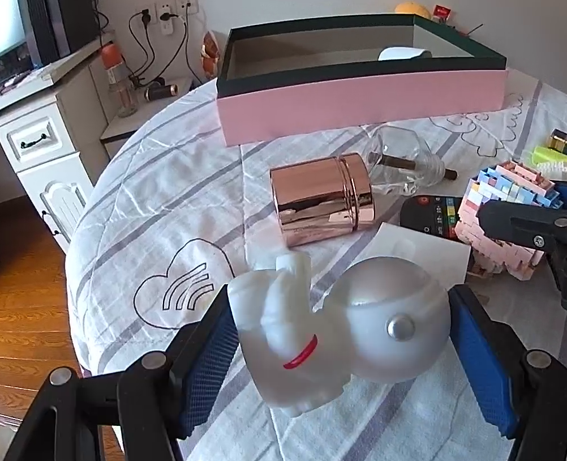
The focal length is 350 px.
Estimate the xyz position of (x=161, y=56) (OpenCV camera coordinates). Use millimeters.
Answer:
(-524, -683, 1234)

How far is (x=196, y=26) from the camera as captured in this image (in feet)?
3.871

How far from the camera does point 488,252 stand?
15.3cm

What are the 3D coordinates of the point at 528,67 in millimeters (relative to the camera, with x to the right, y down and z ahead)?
(1308, -880, 1391)

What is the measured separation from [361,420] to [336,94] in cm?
24.7

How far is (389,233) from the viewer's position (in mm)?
173

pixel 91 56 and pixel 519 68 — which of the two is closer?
pixel 91 56

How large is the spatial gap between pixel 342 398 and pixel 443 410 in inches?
1.69

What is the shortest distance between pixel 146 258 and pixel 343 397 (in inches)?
5.67

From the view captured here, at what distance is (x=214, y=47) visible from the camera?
1.190 metres

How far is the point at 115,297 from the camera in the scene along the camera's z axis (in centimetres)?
19.1

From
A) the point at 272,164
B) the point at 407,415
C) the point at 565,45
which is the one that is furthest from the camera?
the point at 565,45

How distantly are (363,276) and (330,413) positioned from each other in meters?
0.067

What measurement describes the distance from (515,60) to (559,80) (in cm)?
43.0

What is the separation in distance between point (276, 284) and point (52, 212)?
1.258 m

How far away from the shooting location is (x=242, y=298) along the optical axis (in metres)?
0.097

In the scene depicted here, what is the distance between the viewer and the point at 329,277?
18.2 cm

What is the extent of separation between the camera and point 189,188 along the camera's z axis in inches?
10.14

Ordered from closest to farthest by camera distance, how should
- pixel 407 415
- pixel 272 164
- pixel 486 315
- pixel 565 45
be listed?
pixel 486 315 → pixel 407 415 → pixel 272 164 → pixel 565 45

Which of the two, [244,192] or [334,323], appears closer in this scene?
[334,323]

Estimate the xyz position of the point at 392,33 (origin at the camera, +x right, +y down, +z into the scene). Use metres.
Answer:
(0.157, -0.298, 0.447)

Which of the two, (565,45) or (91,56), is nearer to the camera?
(91,56)

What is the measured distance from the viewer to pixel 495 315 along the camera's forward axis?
0.145 m
